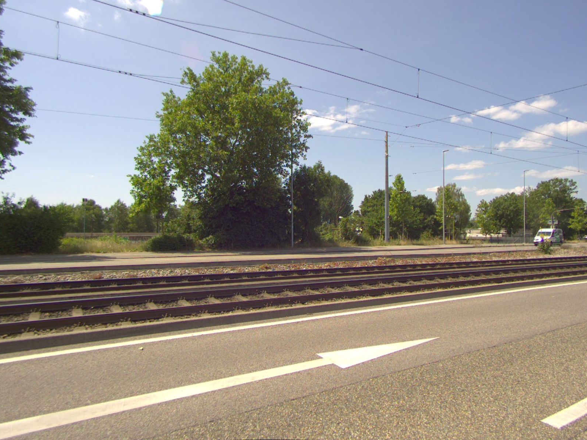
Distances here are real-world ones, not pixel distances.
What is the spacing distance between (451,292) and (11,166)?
23.8 meters

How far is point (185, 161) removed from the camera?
26060mm

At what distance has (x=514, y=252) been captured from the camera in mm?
24785

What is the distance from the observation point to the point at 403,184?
44.8m

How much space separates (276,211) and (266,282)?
21.6 metres

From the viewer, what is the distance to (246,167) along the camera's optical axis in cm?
2783

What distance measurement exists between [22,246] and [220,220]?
12671 mm

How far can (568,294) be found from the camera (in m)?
8.34

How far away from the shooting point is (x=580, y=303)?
7458mm

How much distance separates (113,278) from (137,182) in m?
16.3

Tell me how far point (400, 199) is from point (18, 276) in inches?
1585

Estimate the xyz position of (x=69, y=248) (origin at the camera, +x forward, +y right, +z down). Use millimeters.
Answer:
(21465, -13724, 1680)

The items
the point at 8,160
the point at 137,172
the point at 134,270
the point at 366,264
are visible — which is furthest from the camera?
the point at 137,172

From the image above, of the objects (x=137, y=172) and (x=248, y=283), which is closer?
(x=248, y=283)

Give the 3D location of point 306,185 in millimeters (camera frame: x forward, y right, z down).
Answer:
(32828, 1116, -3028)

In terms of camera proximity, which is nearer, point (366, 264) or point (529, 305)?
point (529, 305)

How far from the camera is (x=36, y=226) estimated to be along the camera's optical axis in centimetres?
2076

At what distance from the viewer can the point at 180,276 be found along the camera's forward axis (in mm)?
10789

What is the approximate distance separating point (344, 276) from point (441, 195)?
4666 cm

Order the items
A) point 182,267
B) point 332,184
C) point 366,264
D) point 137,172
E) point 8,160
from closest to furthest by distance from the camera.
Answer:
point 182,267, point 366,264, point 8,160, point 137,172, point 332,184

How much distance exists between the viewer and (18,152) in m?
20.3

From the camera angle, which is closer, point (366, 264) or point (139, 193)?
point (366, 264)

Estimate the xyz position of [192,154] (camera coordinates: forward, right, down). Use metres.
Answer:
(28.43, -8.10, -4.98)
